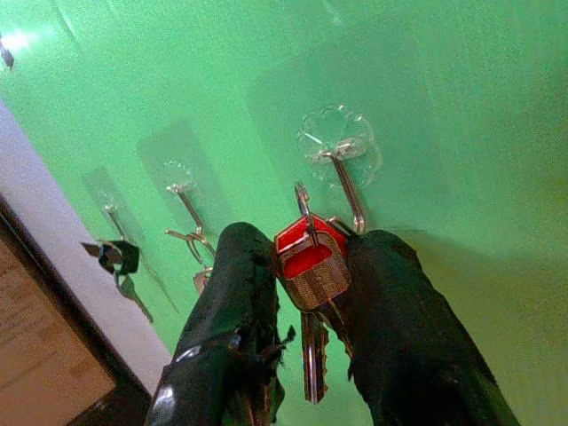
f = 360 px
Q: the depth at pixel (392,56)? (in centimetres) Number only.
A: 9.4
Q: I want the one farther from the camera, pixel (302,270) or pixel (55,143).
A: pixel (55,143)
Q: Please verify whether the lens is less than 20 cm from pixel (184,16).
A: Yes.
